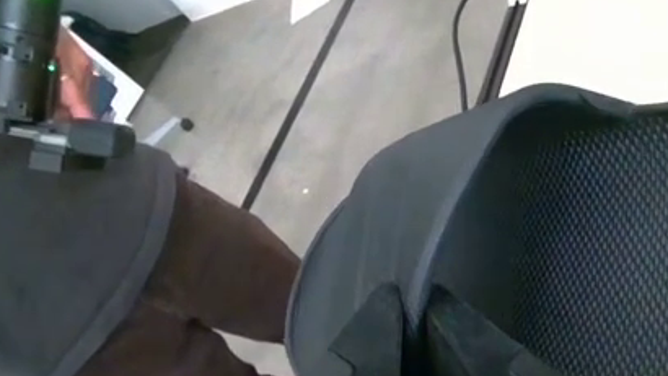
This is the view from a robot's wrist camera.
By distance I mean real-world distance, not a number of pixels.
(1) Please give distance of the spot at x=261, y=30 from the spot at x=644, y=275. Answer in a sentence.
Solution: In the real scene, the spot at x=261, y=30 and the spot at x=644, y=275 are separated by 3751 millimetres, point to point.
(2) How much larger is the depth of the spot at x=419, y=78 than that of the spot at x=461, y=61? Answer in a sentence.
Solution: Behind the spot at x=461, y=61, at a greater camera distance, sits the spot at x=419, y=78, by 1742 millimetres.
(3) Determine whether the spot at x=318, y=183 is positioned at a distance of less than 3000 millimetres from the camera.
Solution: Yes.
